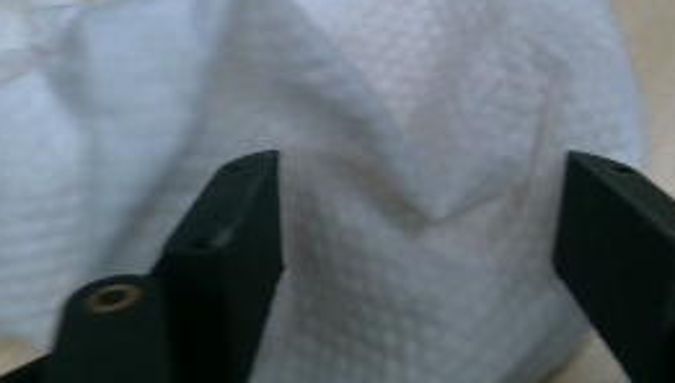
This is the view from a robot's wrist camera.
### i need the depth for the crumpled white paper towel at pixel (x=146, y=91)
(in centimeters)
9.9 cm, roughly.

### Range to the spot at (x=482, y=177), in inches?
It's roughly 3.7 in from the lens.

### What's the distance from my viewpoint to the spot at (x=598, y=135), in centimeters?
I'd estimate 9.6 cm.

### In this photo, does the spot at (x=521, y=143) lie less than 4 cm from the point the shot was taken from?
No.

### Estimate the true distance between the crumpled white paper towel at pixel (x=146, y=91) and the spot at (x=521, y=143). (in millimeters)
Best guess: 66 mm.

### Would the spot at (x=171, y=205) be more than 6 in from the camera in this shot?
No.

